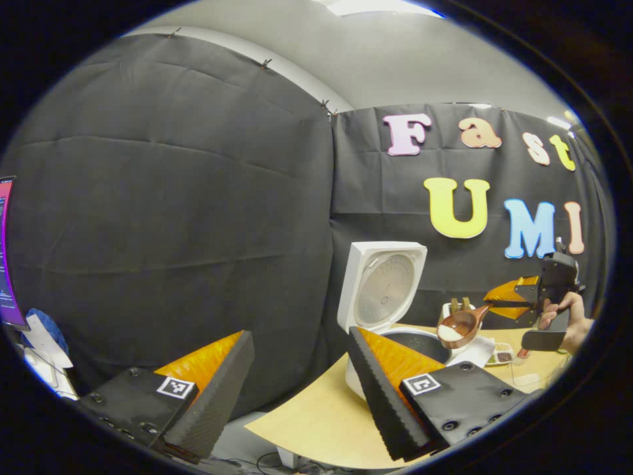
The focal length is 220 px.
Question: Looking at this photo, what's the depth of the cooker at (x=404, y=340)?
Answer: It's 0.517 m away.

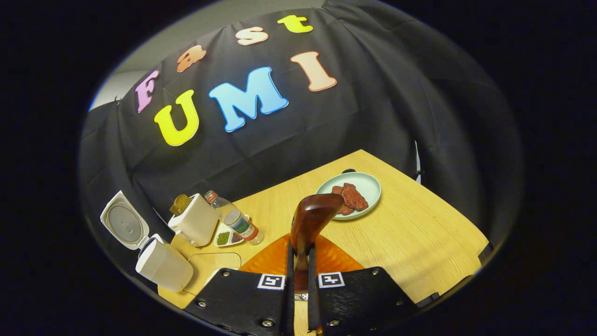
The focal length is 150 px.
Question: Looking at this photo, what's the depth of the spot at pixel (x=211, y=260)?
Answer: It's 0.365 m away.

